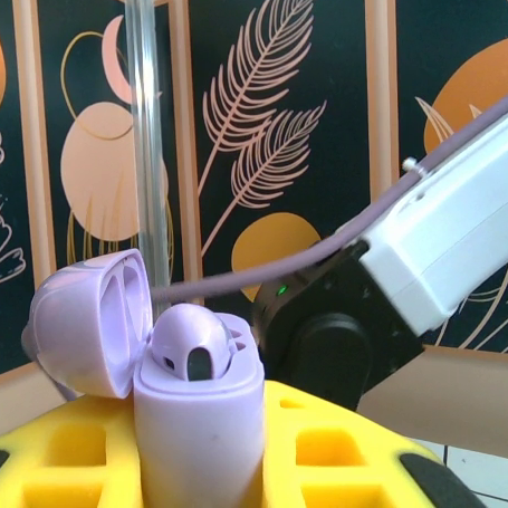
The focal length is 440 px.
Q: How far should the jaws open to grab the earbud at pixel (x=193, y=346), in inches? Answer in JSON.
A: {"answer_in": 0.5}
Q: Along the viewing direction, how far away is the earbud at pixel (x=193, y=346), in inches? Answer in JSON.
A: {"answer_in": 2.5}
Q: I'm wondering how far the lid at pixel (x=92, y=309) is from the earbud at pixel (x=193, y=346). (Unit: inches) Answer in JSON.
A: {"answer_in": 0.6}
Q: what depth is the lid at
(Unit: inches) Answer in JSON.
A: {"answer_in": 2.6}
